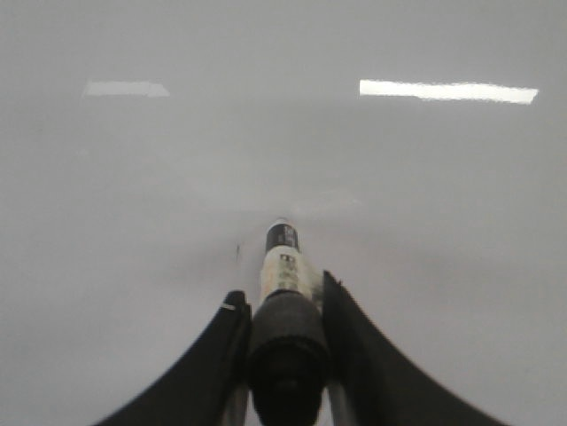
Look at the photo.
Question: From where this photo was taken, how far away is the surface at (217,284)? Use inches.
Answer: The camera is 9.6 inches from the surface at (217,284).

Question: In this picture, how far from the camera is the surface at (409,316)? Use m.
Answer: 0.222 meters, roughly.

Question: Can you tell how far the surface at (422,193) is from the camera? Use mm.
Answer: 210 millimeters, roughly.

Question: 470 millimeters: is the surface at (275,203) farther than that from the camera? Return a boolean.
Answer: false

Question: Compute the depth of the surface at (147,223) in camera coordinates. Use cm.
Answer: I'd say 24.5 centimeters.

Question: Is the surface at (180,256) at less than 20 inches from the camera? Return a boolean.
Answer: true

